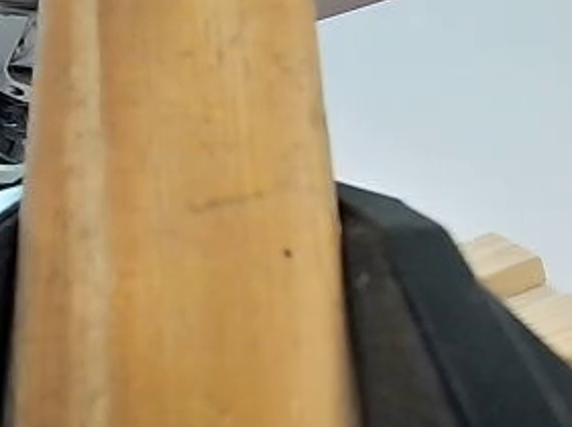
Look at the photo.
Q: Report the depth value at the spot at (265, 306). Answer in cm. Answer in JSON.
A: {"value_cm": 7.3}
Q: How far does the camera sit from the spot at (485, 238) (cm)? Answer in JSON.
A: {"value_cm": 37.3}
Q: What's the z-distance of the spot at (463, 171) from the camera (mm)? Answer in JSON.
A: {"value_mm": 469}
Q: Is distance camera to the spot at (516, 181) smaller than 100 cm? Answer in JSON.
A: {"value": true}
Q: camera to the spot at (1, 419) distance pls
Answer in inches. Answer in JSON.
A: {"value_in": 2.8}
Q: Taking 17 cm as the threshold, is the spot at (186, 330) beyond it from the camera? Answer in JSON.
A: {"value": false}
